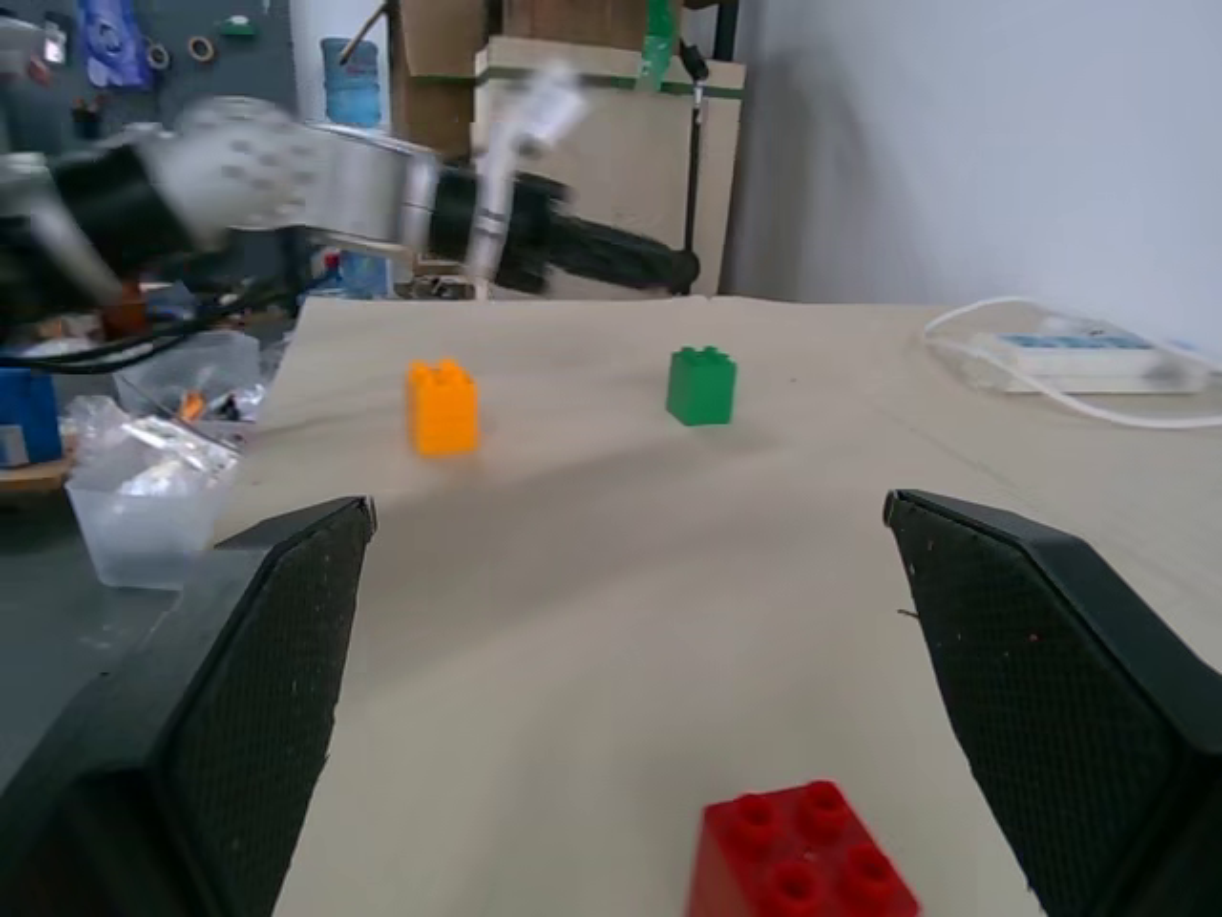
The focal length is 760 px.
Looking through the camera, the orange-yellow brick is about 39.4 cm away.
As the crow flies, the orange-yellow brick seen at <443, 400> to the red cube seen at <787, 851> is 29.1 cm.
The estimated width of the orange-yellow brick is 3.7 cm.
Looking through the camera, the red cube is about 15.3 cm away.
